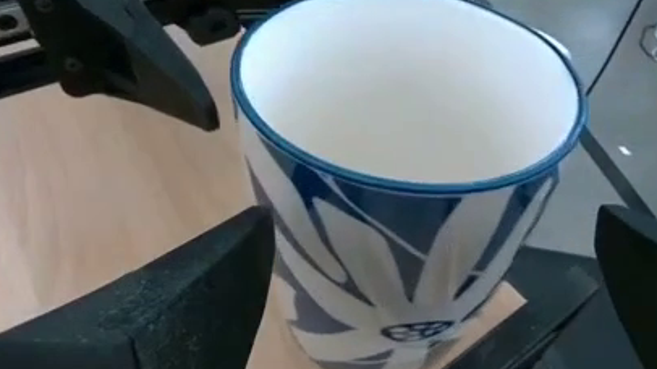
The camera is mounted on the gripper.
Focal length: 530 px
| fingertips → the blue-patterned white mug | 0.035 m |
